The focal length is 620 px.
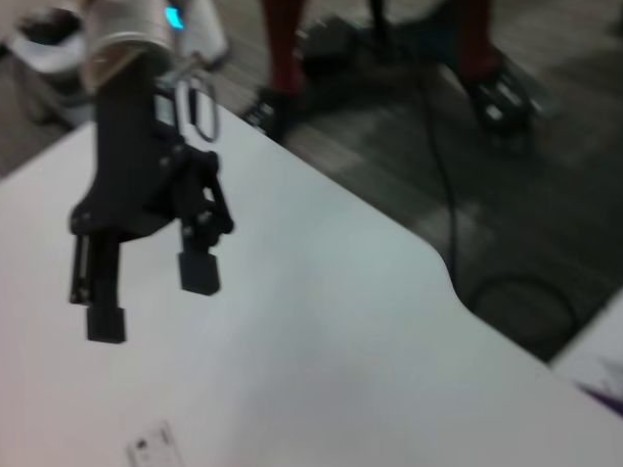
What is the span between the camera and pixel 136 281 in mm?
475

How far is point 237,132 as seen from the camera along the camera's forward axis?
55.5cm

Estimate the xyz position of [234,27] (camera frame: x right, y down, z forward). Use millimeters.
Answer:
(-245, -659, 1996)

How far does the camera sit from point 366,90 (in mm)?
1615

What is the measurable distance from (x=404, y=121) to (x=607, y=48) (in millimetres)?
490

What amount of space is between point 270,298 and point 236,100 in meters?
1.40

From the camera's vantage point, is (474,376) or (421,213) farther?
(421,213)

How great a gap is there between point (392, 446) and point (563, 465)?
0.09m

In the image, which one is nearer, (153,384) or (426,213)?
(153,384)

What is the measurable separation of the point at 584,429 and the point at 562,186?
3.393 feet

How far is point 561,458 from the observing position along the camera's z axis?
12.74 inches

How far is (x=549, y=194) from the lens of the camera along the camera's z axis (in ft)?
4.17

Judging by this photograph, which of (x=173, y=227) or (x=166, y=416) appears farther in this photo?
(x=173, y=227)

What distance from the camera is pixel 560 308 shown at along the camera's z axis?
112.3 cm

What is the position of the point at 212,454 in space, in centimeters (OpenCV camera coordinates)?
(-5.9, 13.3, 37.4)

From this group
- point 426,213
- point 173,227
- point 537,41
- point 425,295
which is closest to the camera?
point 425,295

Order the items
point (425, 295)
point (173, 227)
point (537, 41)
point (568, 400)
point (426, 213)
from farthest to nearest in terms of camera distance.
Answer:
point (537, 41)
point (426, 213)
point (173, 227)
point (425, 295)
point (568, 400)

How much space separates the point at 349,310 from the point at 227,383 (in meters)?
0.09

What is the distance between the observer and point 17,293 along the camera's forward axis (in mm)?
501

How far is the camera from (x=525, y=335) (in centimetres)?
110.5

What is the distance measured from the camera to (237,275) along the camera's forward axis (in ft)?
1.48

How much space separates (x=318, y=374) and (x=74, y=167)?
0.34 m

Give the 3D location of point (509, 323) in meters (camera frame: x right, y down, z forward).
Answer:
(0.353, 0.161, 1.124)
